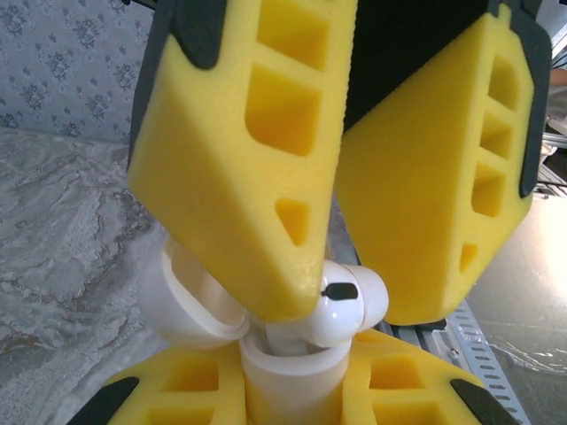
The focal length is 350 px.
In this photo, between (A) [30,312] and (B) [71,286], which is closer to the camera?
(A) [30,312]

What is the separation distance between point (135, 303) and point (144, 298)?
344mm

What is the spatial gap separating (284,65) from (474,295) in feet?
1.701

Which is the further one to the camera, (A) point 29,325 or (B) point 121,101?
(B) point 121,101

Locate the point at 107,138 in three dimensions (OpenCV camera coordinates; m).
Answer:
(-0.336, -0.143, 0.666)

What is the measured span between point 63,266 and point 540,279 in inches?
26.17

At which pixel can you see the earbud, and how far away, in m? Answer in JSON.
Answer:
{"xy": [341, 305], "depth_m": 0.056}

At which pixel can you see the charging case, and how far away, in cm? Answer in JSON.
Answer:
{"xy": [288, 385], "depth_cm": 5.8}

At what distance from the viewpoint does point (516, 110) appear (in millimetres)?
68

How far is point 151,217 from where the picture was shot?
483mm

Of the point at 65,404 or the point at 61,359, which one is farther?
the point at 61,359

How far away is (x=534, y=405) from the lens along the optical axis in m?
0.366

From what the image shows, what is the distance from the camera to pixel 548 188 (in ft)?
2.626

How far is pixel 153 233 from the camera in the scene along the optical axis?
45.9cm

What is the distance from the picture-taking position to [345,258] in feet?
1.612

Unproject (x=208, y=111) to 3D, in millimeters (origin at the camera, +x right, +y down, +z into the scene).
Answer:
(-10, -14, 46)

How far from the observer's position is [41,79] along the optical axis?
23.78 inches

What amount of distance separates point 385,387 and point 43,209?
20.26 inches

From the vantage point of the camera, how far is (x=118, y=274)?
39.5cm
